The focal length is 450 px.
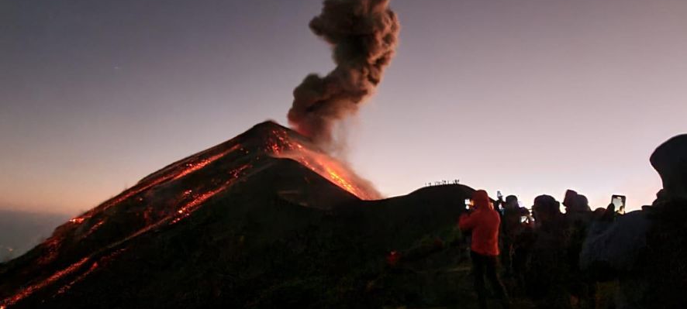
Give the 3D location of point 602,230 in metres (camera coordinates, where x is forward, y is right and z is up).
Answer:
(7.08, 4.07, -1.19)

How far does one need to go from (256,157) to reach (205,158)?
4837mm

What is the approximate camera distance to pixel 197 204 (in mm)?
24030

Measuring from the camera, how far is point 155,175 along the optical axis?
33908 mm

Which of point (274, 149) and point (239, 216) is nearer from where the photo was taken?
point (239, 216)

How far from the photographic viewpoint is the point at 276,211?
22.6 meters

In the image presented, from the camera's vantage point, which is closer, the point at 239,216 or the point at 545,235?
the point at 545,235

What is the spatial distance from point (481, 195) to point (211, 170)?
23016mm

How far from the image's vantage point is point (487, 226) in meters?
8.62

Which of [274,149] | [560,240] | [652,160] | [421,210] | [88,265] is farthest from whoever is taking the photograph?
[274,149]

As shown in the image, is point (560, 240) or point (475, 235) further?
point (560, 240)

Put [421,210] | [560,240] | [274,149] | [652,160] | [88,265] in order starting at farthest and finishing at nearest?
[274,149] → [421,210] → [88,265] → [560,240] → [652,160]

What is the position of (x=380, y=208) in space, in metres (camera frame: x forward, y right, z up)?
(23.47, 1.93, -2.86)

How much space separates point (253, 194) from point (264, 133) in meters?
11.5

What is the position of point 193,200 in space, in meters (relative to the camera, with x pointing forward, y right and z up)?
(24.77, -8.40, -2.56)

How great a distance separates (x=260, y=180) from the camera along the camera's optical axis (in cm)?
2527

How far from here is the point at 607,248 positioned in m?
6.54

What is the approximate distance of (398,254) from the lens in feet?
54.9

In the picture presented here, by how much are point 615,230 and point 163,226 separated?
19.9 m

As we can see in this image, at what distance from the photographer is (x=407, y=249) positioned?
58.8ft

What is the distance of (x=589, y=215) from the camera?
11890 millimetres

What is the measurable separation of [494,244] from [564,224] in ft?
13.0

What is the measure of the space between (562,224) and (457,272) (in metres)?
3.32
